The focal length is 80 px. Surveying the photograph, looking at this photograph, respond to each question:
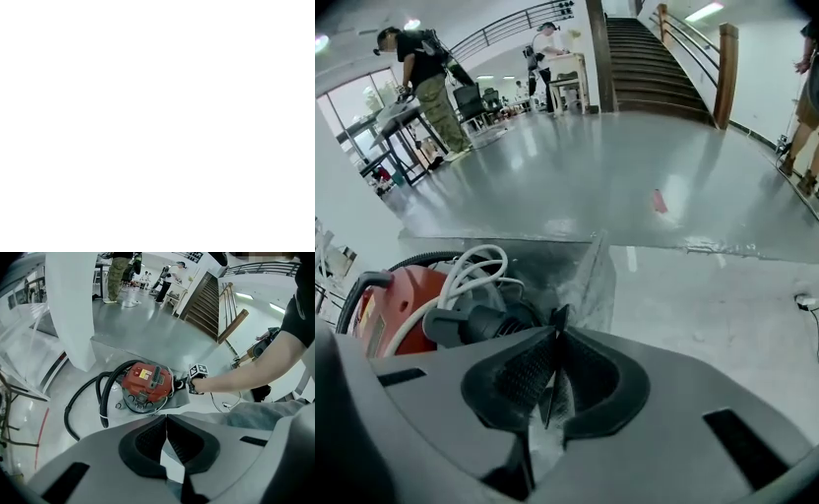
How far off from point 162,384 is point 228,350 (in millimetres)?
3112

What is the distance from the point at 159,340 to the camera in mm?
923

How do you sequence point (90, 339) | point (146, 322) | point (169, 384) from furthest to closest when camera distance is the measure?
point (146, 322), point (90, 339), point (169, 384)

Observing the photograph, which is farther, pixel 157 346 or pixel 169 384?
pixel 157 346

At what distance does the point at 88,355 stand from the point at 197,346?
1.478 metres

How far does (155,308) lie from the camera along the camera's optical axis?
61.55 inches

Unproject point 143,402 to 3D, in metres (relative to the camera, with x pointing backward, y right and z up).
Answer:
(-0.450, -0.077, -0.138)

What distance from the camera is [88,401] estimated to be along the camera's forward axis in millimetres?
618

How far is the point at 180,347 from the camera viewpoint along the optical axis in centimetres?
100.7

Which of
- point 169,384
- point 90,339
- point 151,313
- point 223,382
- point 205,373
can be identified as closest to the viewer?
point 223,382

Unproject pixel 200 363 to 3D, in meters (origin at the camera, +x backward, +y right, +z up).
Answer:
(-0.996, 0.567, 0.191)

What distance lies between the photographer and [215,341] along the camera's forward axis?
1.936 m

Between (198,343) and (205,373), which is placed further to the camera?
(198,343)

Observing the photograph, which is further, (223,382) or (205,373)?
(205,373)

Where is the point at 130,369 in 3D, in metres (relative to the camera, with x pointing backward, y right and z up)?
(-0.467, -0.155, 0.045)

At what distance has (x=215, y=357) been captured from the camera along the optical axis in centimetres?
133.5

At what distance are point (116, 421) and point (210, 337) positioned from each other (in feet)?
8.832

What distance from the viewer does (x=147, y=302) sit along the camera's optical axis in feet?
5.497

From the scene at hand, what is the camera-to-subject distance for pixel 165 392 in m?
0.455

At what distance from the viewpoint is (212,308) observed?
1911 millimetres

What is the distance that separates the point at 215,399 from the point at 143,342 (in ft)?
4.413

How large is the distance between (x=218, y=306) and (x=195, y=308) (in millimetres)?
1250

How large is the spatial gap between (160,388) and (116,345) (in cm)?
56.7
